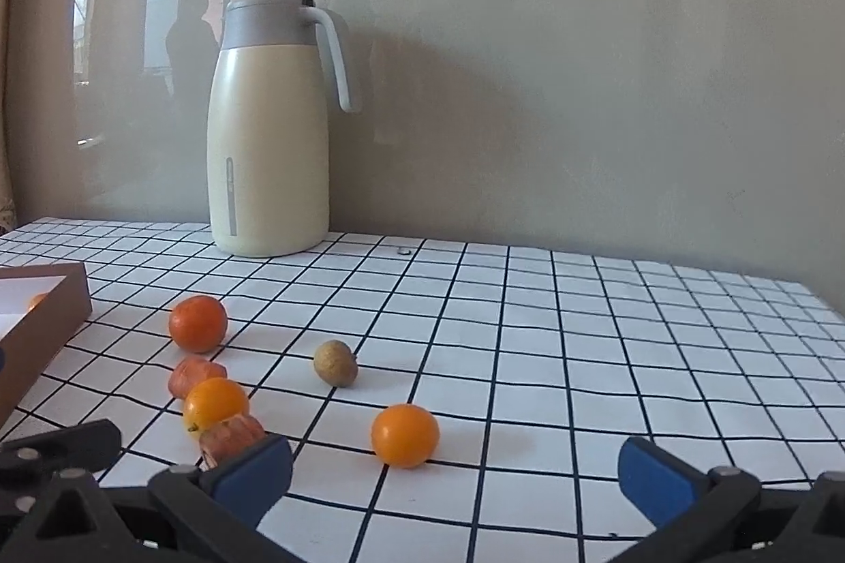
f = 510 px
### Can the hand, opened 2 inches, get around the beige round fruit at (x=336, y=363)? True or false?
true

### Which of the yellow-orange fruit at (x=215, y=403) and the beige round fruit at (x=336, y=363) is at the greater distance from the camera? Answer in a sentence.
When the yellow-orange fruit at (x=215, y=403) and the beige round fruit at (x=336, y=363) are compared by camera distance, the farther is the beige round fruit.

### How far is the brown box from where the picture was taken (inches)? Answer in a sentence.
From the lens, the brown box is about 11.4 inches away.

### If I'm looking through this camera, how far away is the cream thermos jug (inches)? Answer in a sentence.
The range from the camera to the cream thermos jug is 17.6 inches.

